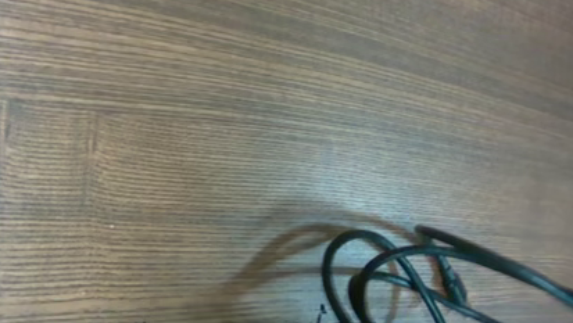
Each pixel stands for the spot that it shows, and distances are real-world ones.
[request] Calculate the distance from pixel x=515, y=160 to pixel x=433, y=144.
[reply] about 8.9 centimeters
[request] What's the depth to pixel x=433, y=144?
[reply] about 31.3 centimeters
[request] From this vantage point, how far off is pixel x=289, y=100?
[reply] about 25.2 centimeters
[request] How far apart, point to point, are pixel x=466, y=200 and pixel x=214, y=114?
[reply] about 19.9 centimeters
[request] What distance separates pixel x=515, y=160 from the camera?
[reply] about 36.0 centimeters
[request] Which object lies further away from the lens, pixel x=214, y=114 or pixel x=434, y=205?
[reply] pixel x=434, y=205
